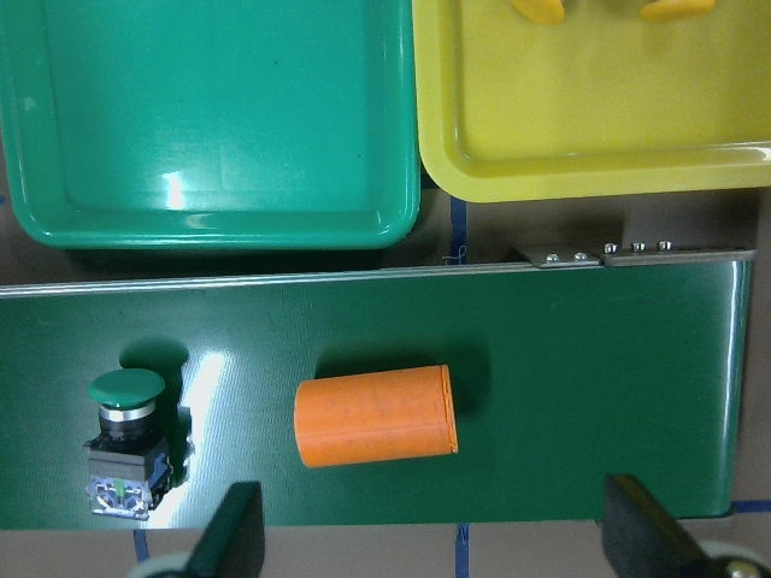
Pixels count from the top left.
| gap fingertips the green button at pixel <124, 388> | 8.4 in |
